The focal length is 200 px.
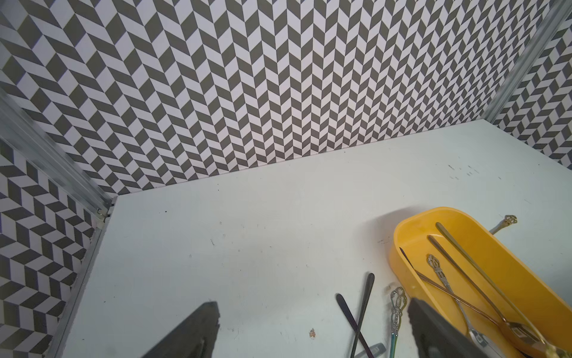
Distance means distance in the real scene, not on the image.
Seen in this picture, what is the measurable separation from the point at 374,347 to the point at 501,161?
2.006 feet

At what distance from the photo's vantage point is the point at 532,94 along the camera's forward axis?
2.123 feet

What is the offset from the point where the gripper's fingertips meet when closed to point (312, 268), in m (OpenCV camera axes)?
(0.016, 0.077, 0.262)

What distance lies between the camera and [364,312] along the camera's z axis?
1.010 ft

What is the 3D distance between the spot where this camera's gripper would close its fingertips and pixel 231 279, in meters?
0.291

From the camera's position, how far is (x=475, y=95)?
2.146 feet

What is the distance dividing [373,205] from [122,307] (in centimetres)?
48.9

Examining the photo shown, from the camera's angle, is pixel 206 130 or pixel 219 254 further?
pixel 206 130

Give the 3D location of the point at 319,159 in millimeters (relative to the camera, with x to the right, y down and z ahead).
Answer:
(48, -82, 554)

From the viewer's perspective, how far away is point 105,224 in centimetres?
42.5

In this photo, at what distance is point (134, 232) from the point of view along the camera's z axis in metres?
0.403

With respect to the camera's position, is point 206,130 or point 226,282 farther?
point 206,130

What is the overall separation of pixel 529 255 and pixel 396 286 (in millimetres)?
283

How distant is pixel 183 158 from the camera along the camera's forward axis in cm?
47.5

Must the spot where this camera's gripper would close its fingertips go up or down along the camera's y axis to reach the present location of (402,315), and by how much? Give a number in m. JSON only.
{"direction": "down", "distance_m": 0.125}

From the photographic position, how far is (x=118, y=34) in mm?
310

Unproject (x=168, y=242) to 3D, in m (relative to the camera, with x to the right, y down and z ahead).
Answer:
(-0.262, 0.093, 0.388)

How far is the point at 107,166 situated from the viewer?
1.405 ft

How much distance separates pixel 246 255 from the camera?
0.371 m

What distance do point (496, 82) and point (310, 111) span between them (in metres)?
0.636

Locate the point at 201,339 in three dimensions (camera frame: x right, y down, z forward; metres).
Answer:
(-0.042, 0.056, 0.081)

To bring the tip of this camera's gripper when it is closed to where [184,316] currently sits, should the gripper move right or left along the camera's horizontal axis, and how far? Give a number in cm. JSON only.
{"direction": "left", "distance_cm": 18.3}

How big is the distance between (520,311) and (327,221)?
325 mm

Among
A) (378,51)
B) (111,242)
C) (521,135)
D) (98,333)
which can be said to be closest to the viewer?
(98,333)

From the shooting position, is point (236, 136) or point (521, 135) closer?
point (236, 136)

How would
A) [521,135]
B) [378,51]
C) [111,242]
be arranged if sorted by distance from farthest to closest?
[521,135]
[378,51]
[111,242]

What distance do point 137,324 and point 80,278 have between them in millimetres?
187
